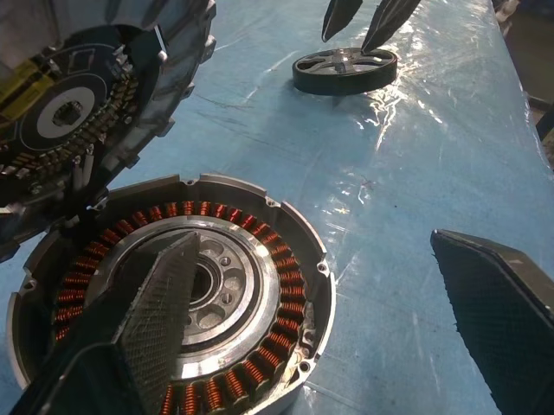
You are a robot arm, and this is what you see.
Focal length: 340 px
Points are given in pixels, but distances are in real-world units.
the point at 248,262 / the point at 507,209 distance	16.6cm
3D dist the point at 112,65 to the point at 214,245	6.5cm
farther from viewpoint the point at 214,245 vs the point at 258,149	the point at 258,149
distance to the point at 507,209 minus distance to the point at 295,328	9.2cm
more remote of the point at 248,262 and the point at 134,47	the point at 248,262
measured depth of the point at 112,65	8.1cm
